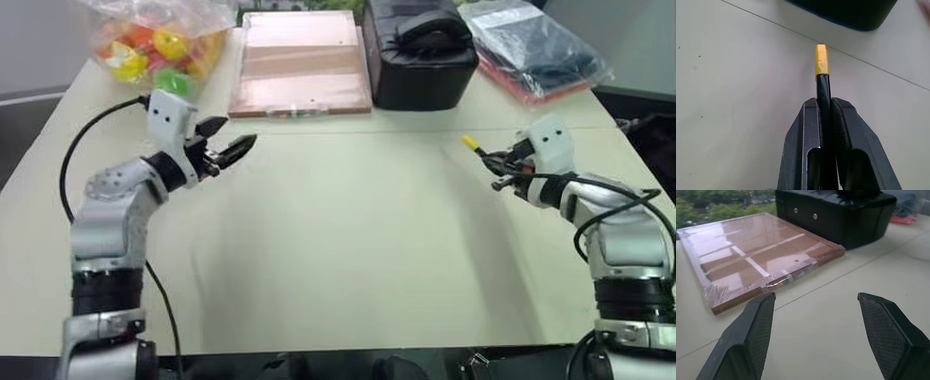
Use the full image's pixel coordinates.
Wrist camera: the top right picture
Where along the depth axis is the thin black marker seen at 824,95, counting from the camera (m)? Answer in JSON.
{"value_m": 0.093}
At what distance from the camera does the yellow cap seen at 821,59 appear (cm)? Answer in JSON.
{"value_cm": 11.0}
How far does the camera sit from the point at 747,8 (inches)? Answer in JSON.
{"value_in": 9.8}
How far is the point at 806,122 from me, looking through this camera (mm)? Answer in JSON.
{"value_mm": 66}
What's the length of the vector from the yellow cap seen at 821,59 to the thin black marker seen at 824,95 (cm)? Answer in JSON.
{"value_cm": 3.0}
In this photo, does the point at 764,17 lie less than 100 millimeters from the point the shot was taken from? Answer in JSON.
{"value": false}
